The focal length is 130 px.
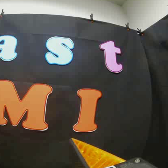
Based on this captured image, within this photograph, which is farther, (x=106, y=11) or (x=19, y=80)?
(x=106, y=11)

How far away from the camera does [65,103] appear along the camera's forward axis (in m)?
0.812

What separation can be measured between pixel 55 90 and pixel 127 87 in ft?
1.839

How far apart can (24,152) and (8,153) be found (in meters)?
0.110

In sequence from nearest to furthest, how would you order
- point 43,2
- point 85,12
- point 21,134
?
point 21,134 → point 43,2 → point 85,12

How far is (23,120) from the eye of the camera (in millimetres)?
706

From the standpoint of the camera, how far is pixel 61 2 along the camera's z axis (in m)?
1.462

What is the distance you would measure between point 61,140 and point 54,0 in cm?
181.3

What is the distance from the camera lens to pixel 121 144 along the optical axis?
2.827 feet

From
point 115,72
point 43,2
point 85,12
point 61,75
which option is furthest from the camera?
point 85,12

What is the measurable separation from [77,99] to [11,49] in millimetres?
607

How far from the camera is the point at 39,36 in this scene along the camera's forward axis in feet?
2.981

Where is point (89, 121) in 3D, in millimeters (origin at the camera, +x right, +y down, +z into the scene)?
(44, 266, 829)

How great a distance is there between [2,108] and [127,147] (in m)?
0.955

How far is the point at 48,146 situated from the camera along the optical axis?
0.705 m

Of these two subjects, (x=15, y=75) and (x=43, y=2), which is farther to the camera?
(x=43, y=2)

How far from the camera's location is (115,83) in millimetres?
976

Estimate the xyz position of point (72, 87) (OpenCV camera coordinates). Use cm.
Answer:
(-7.1, 2.2, 85.9)

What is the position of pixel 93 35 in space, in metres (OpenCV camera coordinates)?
(0.104, -0.455, 1.060)

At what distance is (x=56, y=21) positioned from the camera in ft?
3.296

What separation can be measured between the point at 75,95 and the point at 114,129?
390 mm

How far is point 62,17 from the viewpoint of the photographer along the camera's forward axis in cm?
104.2

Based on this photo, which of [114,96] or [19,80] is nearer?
[19,80]
